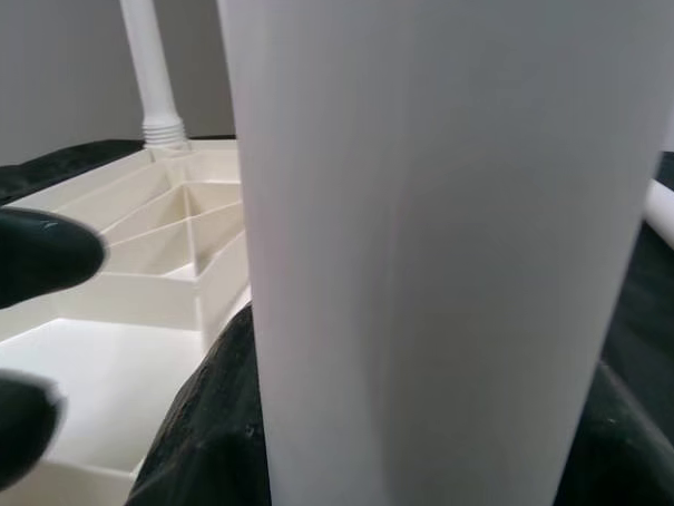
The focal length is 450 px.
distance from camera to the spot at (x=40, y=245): 4.7 inches
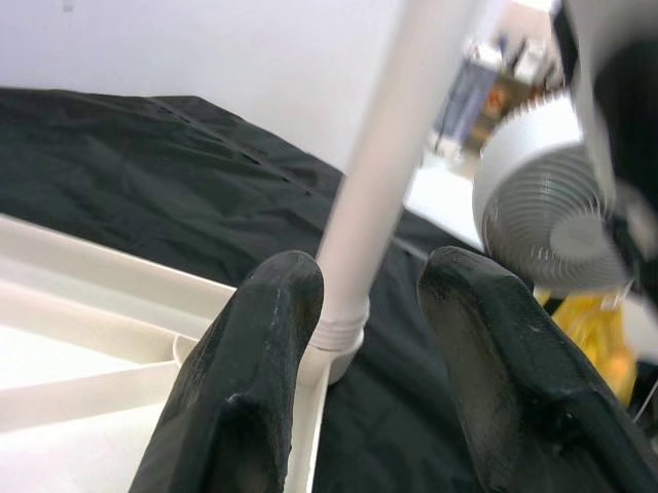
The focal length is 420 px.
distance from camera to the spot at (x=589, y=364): 2.4 inches
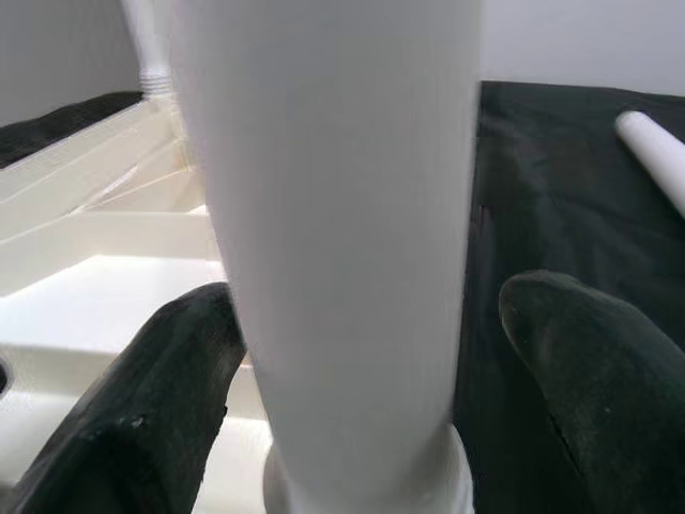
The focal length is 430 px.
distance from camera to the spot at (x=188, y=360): 2.7 inches
